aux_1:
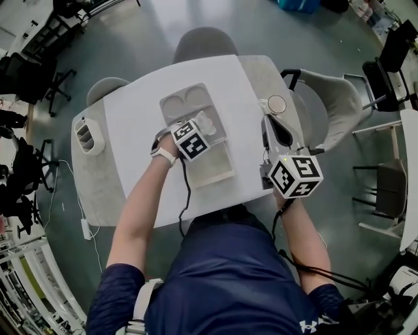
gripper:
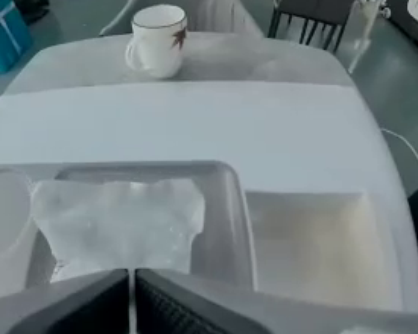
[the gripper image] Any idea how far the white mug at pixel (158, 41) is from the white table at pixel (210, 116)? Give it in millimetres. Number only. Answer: 116
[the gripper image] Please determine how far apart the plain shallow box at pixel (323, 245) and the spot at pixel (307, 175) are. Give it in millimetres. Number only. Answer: 74
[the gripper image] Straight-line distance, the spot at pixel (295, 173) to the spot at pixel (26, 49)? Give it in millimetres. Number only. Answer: 2219
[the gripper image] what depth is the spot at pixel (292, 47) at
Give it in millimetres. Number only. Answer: 403
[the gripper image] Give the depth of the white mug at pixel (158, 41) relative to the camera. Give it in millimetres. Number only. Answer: 264
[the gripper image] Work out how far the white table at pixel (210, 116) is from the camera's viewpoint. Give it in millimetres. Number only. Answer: 293
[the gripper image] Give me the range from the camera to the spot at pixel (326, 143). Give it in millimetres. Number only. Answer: 293
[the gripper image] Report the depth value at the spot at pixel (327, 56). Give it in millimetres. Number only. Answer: 403
